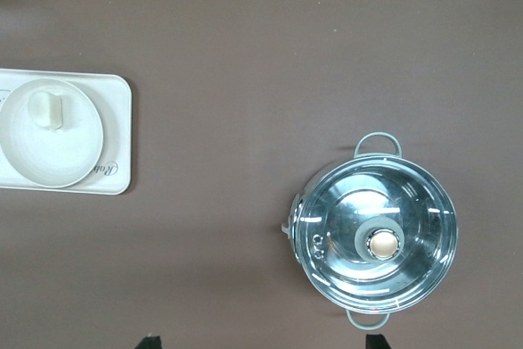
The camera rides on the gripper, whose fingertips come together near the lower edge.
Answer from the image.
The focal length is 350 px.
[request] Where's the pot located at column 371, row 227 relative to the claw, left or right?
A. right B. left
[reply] A
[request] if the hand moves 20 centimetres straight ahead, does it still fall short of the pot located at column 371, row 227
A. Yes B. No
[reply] A
